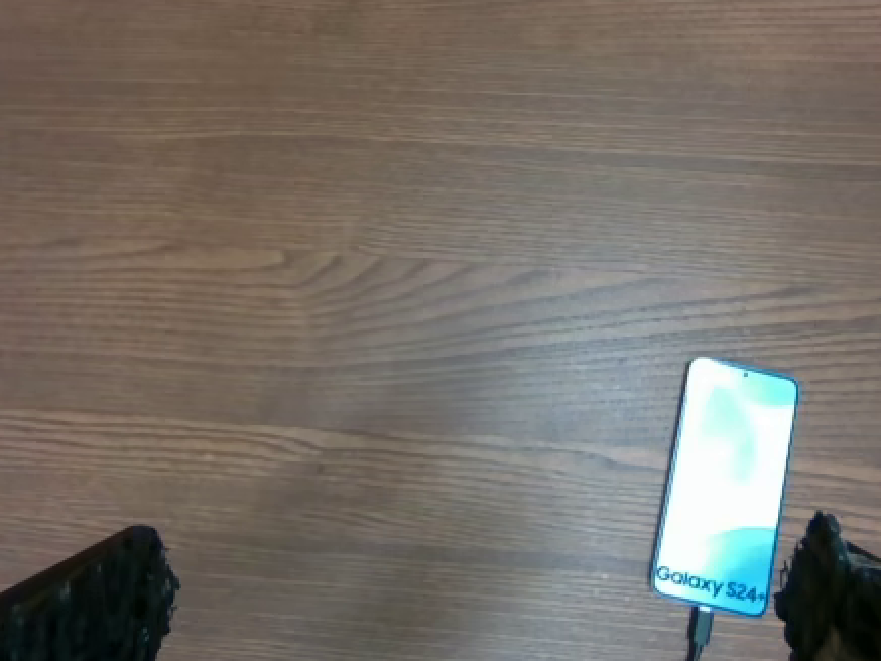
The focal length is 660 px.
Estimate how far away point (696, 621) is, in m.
0.418
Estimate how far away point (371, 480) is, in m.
0.436
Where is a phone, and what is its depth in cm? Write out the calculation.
Pixel: (722, 502)
Edge pixels: (706, 606), (746, 367)
Span in pixels = √((746 − 706)² + (606 − 367)²) = 242 px
True span ≈ 15.7 cm
Distance = focal length × true span ÷ span in pixels = 660 × 15.7 ÷ 242 = 42.8 cm
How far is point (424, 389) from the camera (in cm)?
44.7
